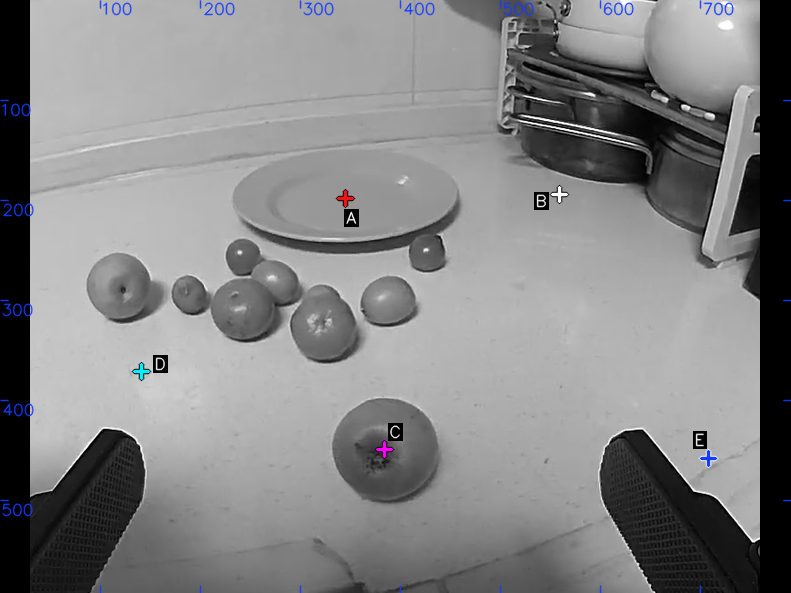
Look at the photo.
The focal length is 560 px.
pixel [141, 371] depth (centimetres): 34.0
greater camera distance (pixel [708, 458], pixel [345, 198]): pixel [345, 198]
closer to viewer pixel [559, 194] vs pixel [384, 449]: pixel [384, 449]
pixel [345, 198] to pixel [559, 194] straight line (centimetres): 23.4
